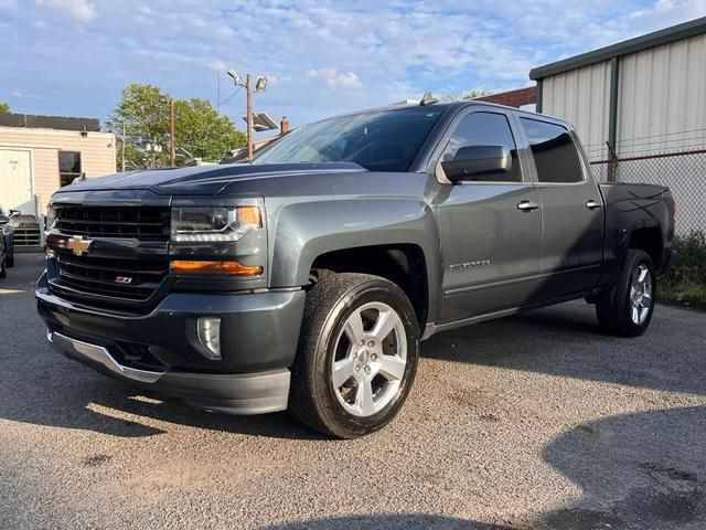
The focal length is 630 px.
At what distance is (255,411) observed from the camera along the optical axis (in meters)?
2.96

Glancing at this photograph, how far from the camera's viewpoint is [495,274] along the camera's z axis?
4.25 meters

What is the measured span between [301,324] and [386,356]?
68 centimetres

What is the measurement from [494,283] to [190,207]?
222 cm

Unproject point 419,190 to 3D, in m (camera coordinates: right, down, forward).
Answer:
(0.40, -0.44, 3.71)

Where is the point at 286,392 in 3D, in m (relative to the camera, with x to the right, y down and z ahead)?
(-0.32, 0.62, 3.04)

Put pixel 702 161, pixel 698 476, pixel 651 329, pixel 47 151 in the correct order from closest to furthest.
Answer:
1. pixel 698 476
2. pixel 651 329
3. pixel 702 161
4. pixel 47 151

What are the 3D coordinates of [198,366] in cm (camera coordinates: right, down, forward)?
(-72, 47, 291)

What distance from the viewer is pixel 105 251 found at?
316 cm

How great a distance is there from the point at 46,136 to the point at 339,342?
809 inches

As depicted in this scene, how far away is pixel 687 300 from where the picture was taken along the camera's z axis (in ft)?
25.9

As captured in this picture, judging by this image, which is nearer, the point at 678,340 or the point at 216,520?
the point at 216,520

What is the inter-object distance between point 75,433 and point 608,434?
298cm

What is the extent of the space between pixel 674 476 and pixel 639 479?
199 mm

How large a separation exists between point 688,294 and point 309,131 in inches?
225

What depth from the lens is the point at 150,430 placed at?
11.6ft

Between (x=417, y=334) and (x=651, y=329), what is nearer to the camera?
(x=417, y=334)

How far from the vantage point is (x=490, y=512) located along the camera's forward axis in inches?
104

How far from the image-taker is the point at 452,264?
154 inches

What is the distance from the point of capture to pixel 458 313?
13.3 feet

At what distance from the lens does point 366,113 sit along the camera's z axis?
4598 millimetres

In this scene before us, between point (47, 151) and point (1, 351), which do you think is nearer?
point (1, 351)

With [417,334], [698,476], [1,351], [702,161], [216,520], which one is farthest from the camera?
[702,161]
